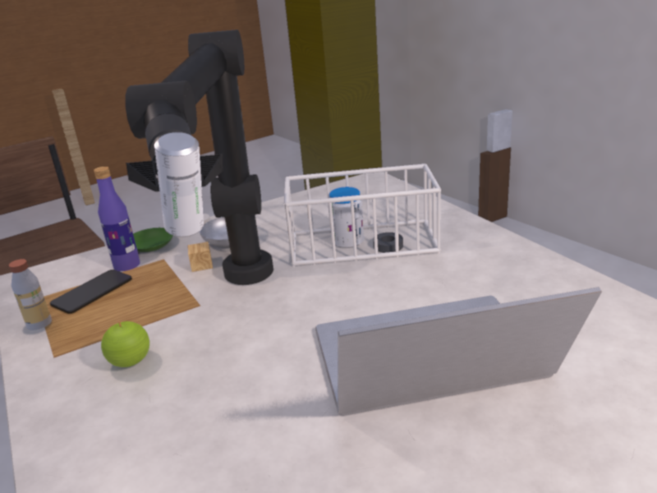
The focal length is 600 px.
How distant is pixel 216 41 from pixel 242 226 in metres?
0.353

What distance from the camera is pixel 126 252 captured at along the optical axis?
1.330 meters

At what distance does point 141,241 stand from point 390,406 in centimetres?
83.5

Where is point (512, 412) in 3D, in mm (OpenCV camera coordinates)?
(263, 237, 860)

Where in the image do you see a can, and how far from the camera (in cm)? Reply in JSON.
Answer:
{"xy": [180, 183], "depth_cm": 75.2}

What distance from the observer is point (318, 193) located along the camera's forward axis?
1.665m

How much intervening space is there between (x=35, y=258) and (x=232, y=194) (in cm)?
165.3

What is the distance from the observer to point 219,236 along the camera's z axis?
1.458 m

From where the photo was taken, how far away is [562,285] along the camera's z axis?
114.6 cm

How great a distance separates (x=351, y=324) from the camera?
41.95 inches

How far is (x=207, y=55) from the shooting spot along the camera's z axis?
1.041 metres

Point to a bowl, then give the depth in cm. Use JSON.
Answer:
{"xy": [151, 239], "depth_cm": 147.3}

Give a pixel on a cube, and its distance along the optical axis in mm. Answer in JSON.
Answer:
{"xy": [199, 256], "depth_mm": 1303}

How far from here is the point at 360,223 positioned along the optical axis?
4.401 feet

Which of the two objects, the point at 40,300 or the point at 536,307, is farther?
the point at 40,300

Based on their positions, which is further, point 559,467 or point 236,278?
point 236,278

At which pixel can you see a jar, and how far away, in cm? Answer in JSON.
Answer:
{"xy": [346, 218], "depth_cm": 131.6}

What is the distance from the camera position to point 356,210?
4.323ft

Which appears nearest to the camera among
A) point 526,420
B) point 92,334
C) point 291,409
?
point 526,420

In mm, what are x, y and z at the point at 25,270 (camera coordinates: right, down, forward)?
(-565, 45, 1119)

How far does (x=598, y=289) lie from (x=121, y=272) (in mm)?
976
